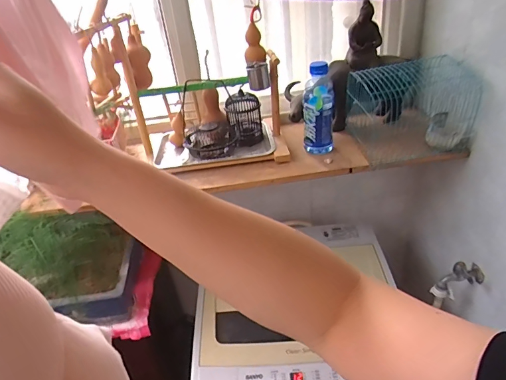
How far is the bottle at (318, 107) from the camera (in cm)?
84.6
